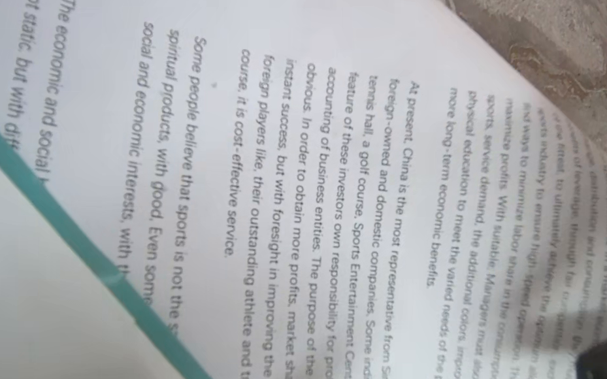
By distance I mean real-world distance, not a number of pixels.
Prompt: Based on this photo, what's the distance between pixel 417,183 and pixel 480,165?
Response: I get 2.2cm.

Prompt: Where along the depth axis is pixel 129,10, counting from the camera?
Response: Approximately 12.1cm.

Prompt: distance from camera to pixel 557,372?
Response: 13.1cm from the camera.

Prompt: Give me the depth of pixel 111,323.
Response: It's 10.1cm away.

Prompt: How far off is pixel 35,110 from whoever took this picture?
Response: The camera is 10.5cm from pixel 35,110.

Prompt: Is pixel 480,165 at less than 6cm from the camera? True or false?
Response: False.

